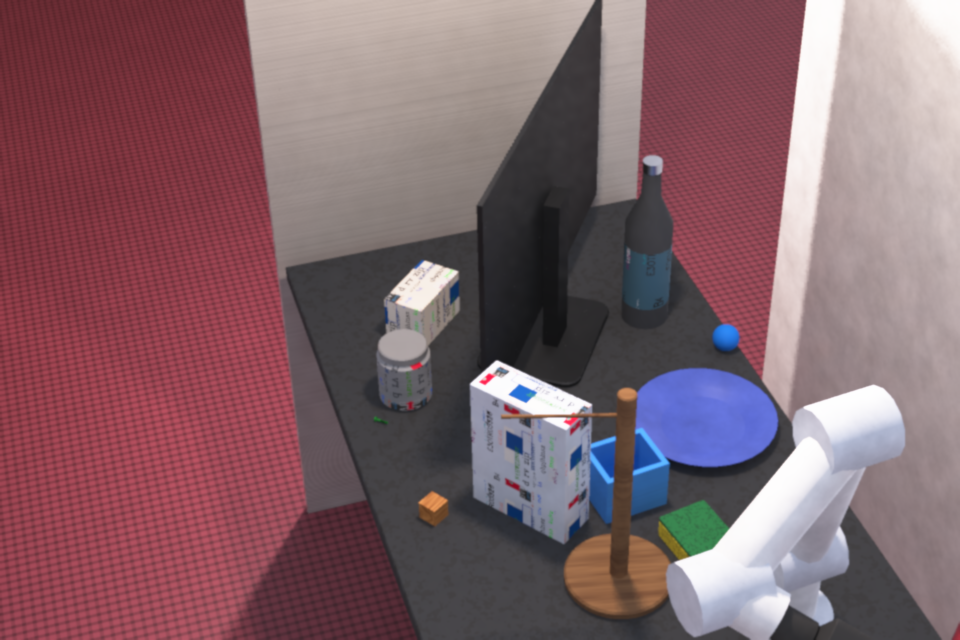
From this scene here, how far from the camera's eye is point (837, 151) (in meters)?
2.777

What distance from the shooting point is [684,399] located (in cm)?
246.8

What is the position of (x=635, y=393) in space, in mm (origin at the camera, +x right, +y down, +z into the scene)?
(192, 91, 1979)

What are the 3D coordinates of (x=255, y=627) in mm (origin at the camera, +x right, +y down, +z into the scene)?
(-412, 564, 2938)

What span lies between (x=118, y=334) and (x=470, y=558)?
5.369 feet

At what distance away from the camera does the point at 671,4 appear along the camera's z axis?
4.800m

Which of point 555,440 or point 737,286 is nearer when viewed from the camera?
point 555,440

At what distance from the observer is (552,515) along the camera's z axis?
222.1 cm

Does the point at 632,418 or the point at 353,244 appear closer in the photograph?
the point at 632,418

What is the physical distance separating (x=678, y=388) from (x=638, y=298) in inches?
7.02

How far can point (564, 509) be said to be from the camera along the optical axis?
7.209 ft

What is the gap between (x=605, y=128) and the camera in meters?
2.820

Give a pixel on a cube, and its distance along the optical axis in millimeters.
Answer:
[433,508], 2260 millimeters

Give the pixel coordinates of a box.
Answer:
(530, 451)

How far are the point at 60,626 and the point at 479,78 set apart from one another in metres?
1.267

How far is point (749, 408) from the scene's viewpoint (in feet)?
8.006

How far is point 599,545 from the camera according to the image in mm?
2218

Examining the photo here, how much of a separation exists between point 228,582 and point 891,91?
1497 millimetres
